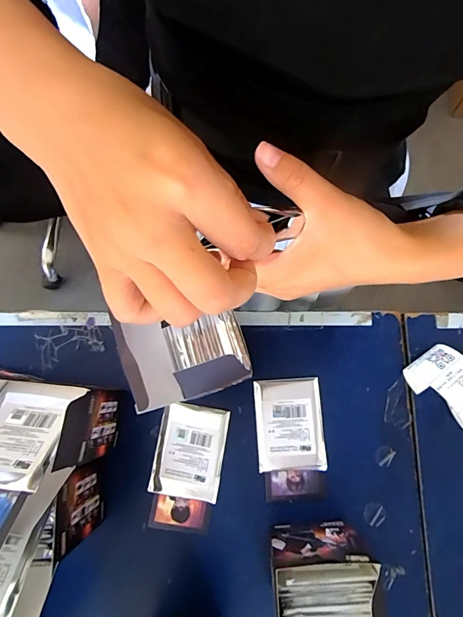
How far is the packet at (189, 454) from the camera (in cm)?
42.9
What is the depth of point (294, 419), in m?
0.433
